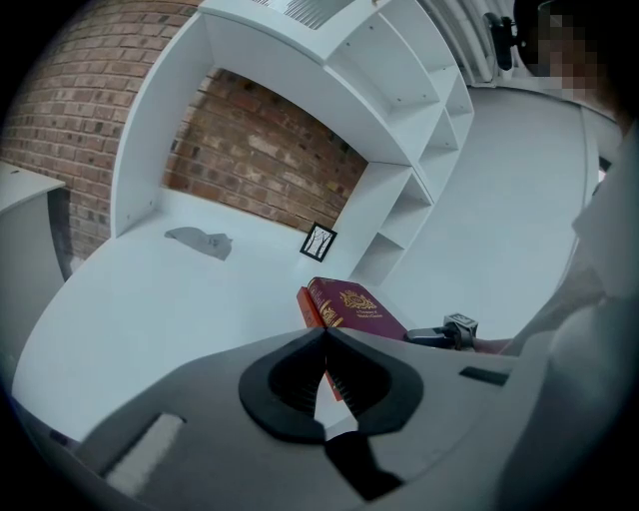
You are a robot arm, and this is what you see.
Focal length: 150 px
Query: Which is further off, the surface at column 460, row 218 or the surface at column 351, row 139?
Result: surface at column 460, row 218
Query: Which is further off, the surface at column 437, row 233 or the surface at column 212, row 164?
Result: surface at column 437, row 233
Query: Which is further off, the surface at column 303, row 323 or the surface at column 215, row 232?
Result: surface at column 215, row 232
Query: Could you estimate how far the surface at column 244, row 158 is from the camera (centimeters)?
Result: 46.3
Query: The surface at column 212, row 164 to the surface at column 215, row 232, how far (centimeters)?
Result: 25.5
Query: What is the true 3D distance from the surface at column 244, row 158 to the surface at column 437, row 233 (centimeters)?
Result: 111.8
